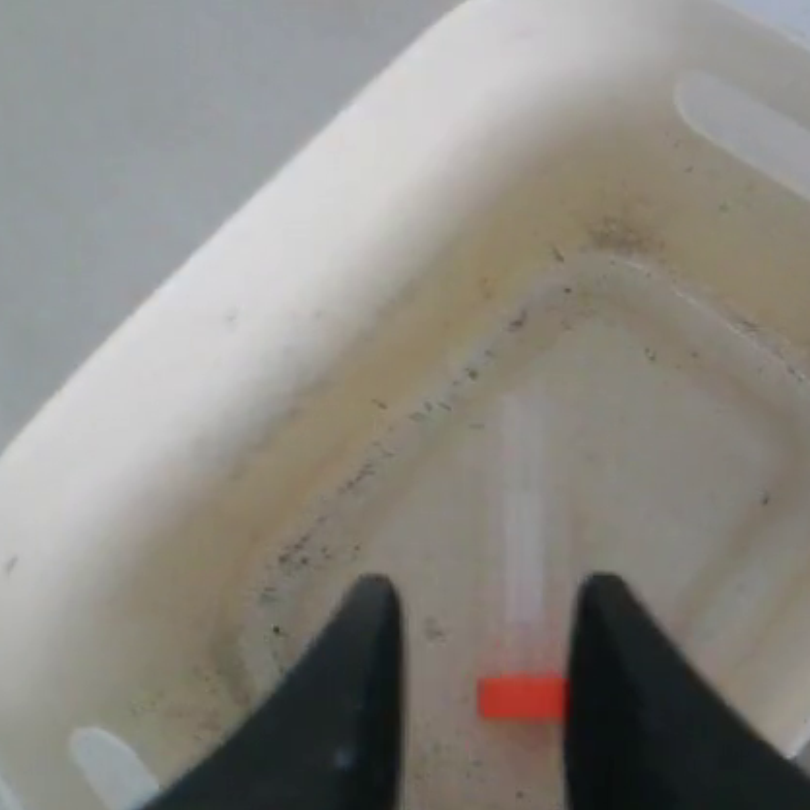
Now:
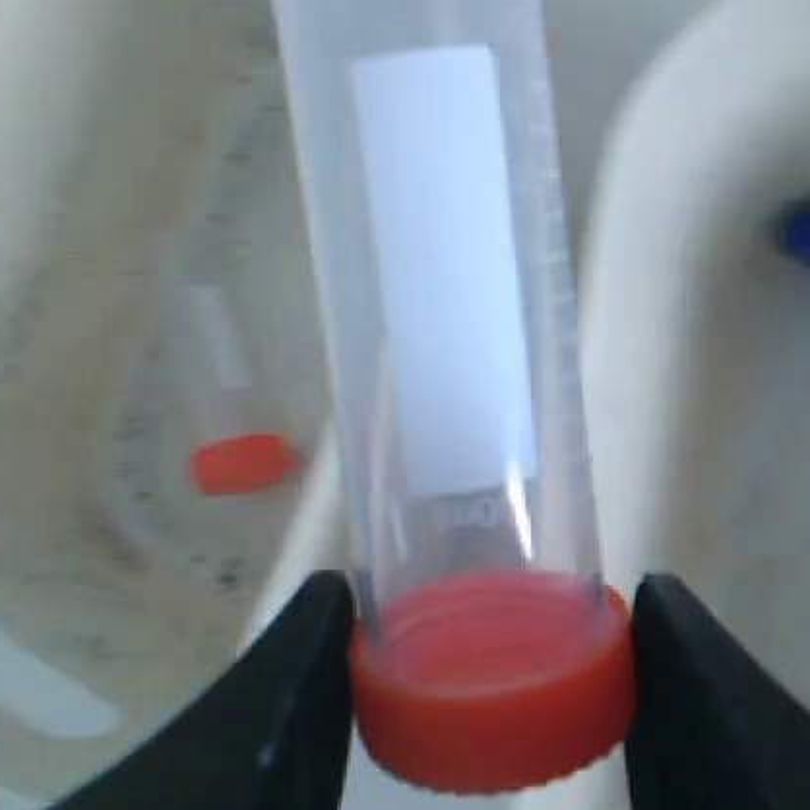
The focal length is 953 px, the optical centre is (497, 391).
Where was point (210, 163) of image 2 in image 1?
[489, 321]
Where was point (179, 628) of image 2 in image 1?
hidden
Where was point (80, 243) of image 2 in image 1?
[366, 366]
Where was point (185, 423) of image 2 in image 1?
[378, 574]
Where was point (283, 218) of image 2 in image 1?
[549, 399]
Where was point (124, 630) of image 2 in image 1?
hidden
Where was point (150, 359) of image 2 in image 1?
[361, 494]
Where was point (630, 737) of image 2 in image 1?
on the gripper
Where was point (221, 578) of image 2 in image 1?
hidden
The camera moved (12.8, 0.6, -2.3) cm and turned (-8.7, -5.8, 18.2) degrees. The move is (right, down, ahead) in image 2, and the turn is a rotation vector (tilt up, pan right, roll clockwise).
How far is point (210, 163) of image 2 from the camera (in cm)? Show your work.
Same point in image 1: (489, 321)
Lens distortion: small
Without the rotation = (489, 321) rotated by (8.7, 5.8, -18.2) degrees = (540, 165)
Disparity in x = 540 − 210 = 330 px
Pixels from centre = 540 − 497 = 43 px
Depth = (focal length × move right − pixels from centre × move ahead) ÷ disparity = (953 × 12.8 − 43 × (-2.3)) ÷ 330 = (12198.4 − (-98.9)) ÷ 330 = 12297.3 ÷ 330 = 37.3 cm
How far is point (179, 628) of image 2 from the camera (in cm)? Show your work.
Same point in image 1: hidden, so can't triangulate
Estimated depth ≈ 34.2 cm
